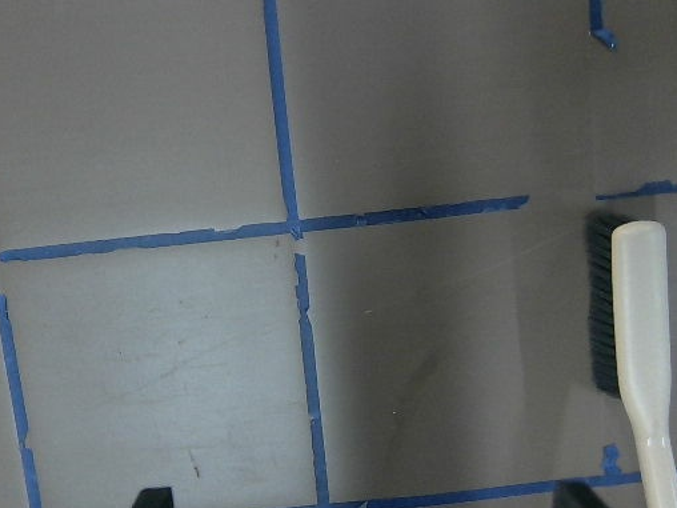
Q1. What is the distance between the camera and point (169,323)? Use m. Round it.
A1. 0.49 metres

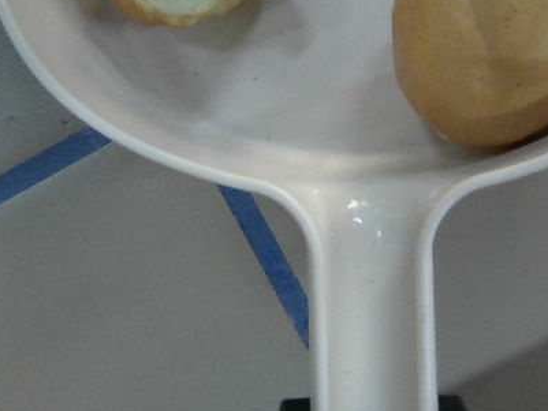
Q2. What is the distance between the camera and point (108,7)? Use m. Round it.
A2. 0.20 metres

